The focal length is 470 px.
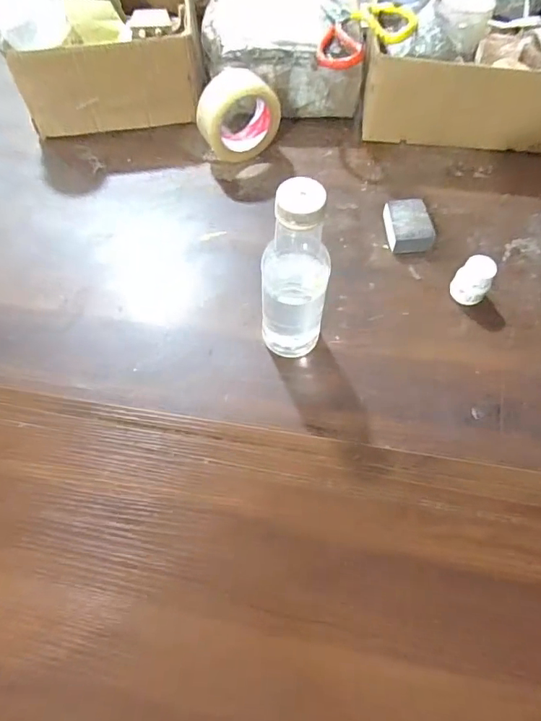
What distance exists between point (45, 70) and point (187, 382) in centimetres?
44.7

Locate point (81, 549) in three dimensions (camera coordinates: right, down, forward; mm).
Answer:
(-162, 163, 404)

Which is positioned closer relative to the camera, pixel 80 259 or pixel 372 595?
pixel 372 595

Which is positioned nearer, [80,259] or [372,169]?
[80,259]

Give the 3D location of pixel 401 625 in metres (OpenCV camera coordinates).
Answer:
(0.106, 0.213, 0.377)

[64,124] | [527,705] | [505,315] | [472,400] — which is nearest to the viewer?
[527,705]

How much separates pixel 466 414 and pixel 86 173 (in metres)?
0.582

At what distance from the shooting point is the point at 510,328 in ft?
1.776

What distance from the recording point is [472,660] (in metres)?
0.367

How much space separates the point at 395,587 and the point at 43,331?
1.446ft

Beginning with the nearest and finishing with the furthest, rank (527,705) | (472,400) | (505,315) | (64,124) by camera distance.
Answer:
1. (527,705)
2. (472,400)
3. (505,315)
4. (64,124)

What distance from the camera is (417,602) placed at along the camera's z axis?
38.2cm

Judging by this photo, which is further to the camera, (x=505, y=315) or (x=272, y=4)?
(x=272, y=4)

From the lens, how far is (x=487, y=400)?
1.647 ft

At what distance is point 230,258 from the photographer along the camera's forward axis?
0.585 m

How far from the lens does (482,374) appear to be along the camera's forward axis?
51.4 centimetres

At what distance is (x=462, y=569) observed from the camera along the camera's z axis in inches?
15.31

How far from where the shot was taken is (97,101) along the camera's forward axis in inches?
25.13

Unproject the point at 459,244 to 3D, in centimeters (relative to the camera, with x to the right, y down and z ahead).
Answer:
(24.2, -14.8, 59.7)

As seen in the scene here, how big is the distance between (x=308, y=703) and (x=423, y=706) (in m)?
0.088

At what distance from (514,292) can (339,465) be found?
316 millimetres

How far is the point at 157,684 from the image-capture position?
364mm

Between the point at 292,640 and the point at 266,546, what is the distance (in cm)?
7.3
